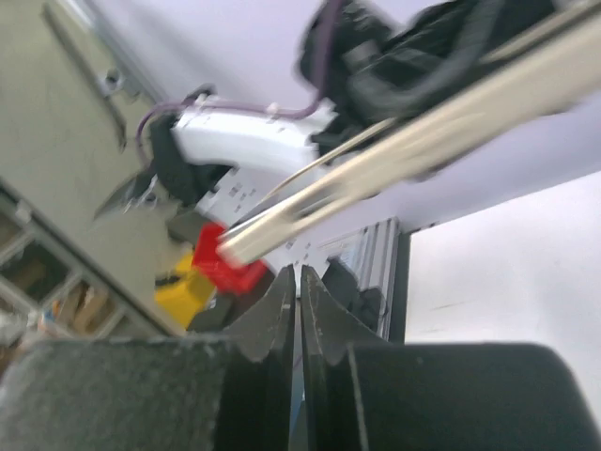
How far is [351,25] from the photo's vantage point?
0.24 m

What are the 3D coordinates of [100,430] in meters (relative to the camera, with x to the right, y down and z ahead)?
(-0.016, 0.016, 0.029)

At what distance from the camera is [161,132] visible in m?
0.40

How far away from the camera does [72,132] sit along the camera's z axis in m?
2.52

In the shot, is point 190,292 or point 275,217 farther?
point 190,292

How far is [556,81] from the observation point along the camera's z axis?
0.253ft

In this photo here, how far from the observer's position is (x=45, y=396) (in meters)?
0.03

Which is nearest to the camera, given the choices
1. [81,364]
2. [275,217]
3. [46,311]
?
[81,364]

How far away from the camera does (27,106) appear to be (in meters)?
2.36

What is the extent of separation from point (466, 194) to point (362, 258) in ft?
0.82

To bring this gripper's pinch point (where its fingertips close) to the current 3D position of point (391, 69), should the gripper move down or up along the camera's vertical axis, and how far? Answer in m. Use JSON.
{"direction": "up", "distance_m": 0.092}

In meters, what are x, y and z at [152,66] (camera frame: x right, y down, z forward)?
(-0.310, -0.342, 0.757)

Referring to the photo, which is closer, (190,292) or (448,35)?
(448,35)

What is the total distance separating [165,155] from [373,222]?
54.5 centimetres

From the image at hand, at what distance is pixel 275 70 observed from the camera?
2.233ft

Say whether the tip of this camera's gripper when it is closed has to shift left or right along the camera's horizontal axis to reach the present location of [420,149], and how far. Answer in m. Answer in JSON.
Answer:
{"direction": "right", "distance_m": 0.031}

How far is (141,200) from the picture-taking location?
29.72 inches

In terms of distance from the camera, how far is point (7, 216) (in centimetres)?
228.0

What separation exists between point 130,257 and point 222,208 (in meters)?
2.52

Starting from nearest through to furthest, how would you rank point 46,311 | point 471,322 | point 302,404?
point 471,322 → point 302,404 → point 46,311

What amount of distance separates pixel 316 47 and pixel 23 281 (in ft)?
8.94

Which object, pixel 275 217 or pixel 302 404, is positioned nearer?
pixel 275 217

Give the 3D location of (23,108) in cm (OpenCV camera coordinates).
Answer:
(-179.7, -78.6, 233.9)

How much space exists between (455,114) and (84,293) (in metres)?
2.88

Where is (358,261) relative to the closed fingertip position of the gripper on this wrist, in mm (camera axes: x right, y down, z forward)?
(120, 48, 619)

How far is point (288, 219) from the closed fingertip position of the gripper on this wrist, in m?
0.04

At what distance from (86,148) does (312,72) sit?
2.79 metres
